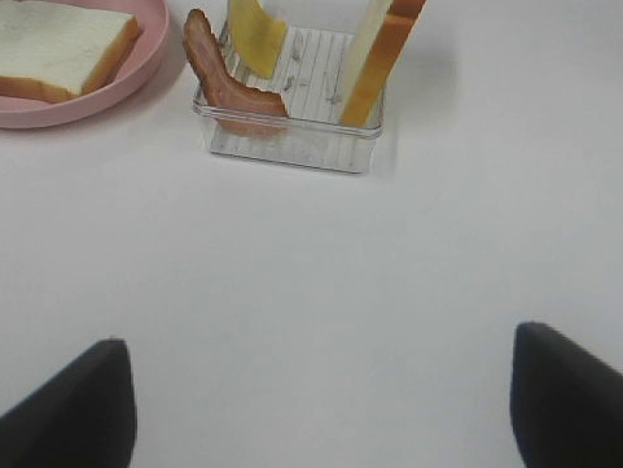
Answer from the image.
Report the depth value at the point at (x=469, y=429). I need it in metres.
Close to 0.362 metres.
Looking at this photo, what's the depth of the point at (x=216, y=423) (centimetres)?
I'd say 35.6 centimetres.
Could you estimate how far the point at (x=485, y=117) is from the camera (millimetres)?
The camera is 518 millimetres from the point at (x=485, y=117).
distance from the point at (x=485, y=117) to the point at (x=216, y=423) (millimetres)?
I'd say 318 millimetres.
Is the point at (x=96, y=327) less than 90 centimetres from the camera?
Yes.
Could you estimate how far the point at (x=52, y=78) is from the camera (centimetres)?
It's roughly 47.9 centimetres from the lens.
